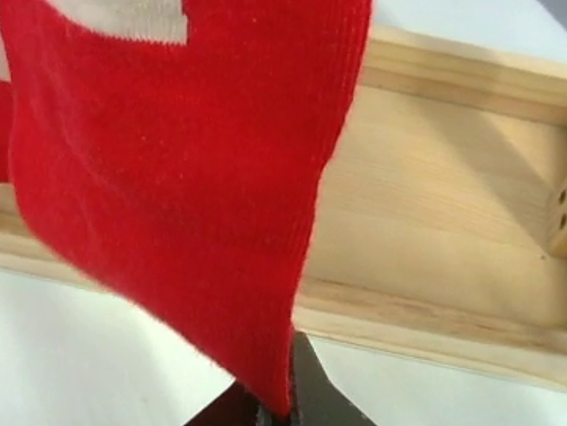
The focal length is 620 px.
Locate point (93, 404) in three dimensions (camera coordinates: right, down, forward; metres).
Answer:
(-0.111, 0.112, 0.351)

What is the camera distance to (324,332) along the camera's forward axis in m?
0.37

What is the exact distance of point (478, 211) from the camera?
0.44 meters

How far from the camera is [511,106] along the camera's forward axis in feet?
1.60

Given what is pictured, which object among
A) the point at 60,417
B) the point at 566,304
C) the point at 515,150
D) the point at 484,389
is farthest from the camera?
the point at 515,150

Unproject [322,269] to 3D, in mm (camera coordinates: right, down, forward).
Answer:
(26, 38, 407)

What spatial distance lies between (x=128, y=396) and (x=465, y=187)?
27.6cm

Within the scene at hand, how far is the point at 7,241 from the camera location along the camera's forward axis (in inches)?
14.10

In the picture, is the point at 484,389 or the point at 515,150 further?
the point at 515,150

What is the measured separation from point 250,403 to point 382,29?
41.3cm

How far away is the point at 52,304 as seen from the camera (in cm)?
38.4

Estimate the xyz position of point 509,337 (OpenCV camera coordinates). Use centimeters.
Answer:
(12.6, 7.0, 33.9)

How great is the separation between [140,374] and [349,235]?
0.17m

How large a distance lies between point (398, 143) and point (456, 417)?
207mm

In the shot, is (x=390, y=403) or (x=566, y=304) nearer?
(x=390, y=403)

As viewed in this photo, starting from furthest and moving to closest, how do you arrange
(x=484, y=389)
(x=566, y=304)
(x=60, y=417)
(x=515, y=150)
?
(x=515, y=150), (x=566, y=304), (x=484, y=389), (x=60, y=417)

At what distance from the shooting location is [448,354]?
363mm

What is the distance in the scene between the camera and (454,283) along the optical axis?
40.8 cm

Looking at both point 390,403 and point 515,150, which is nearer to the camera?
point 390,403

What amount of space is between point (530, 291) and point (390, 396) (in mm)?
124

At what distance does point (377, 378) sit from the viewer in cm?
37.3

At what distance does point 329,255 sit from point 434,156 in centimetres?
12.1

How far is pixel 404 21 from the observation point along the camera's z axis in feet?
1.83
